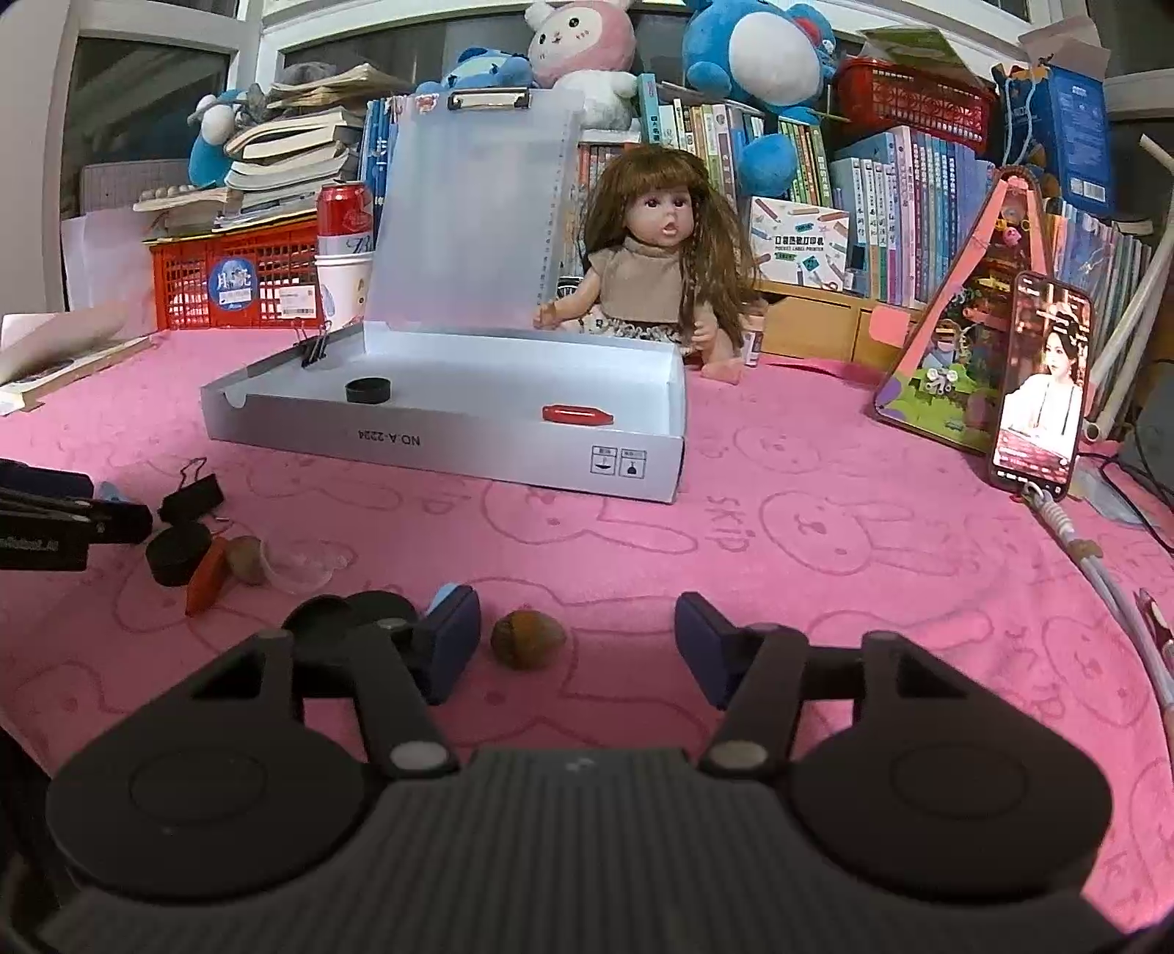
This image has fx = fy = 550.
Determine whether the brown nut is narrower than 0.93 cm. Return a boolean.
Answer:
False
